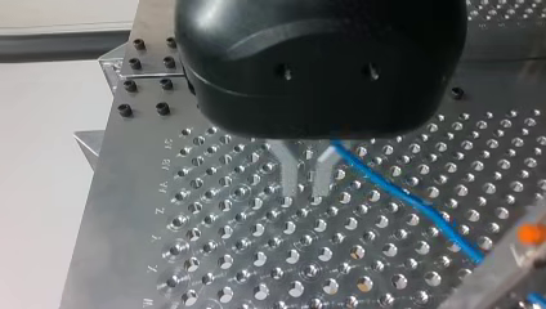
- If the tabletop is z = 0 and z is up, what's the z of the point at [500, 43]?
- 0.00 m
